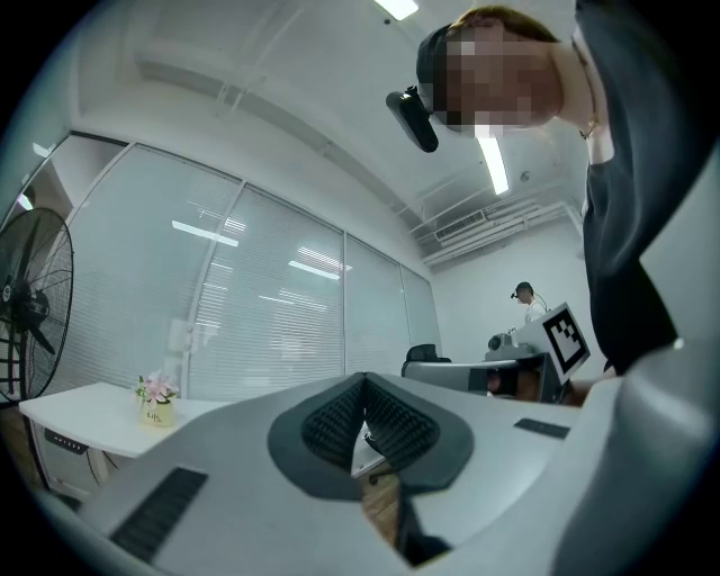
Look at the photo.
<question>If I'm looking through this camera, how far away is pixel column 272, row 318? Report lengths in centimetres. No need to be exact. Don't use digits.</question>
<answer>Ninety-five centimetres</answer>
<question>Distance from camera: which is greater, pixel column 439, row 183 or pixel column 462, row 296?</question>
<answer>Pixel column 462, row 296</answer>
<question>How much more distant than pixel column 309, row 260 is pixel column 344, row 217? Report lengths in centimetres. No need to be exact. Don't use digits.</question>
<answer>Forty-three centimetres</answer>
<question>Could you check if pixel column 447, row 248 is closer to the camera than 400 centimetres? (yes/no)</question>
<answer>Yes</answer>
<question>Depth estimate for pixel column 300, row 232, please. Report lengths in centimetres. No need to be exact. Don't use digits.</question>
<answer>One hundred twenty-eight centimetres</answer>
<question>How much distance lies between pixel column 309, row 260 and pixel column 447, row 248, point to point? Report lengths in centimetres. No need to be exact. Don't use digits.</question>
<answer>Two hundred twenty-four centimetres</answer>
